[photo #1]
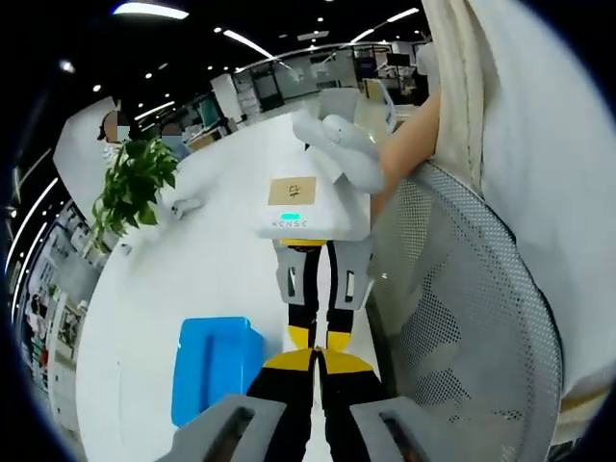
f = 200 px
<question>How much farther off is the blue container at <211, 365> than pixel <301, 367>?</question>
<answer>15.6 cm</answer>
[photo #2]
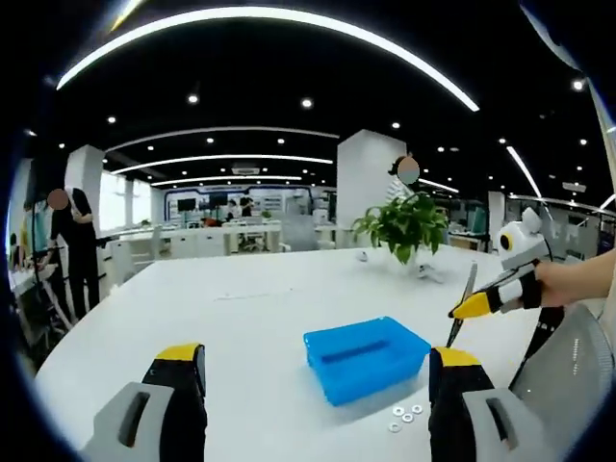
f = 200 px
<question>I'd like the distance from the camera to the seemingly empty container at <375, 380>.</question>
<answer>21.6 cm</answer>
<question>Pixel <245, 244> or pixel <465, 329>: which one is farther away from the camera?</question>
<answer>pixel <245, 244></answer>
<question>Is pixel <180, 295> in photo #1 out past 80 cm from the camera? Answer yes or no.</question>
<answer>no</answer>
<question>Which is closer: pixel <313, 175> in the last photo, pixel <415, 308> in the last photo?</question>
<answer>pixel <415, 308> in the last photo</answer>
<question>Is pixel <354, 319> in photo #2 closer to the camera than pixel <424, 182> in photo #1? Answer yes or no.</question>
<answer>no</answer>
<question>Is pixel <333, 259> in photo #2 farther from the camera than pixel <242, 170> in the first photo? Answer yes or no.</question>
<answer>yes</answer>
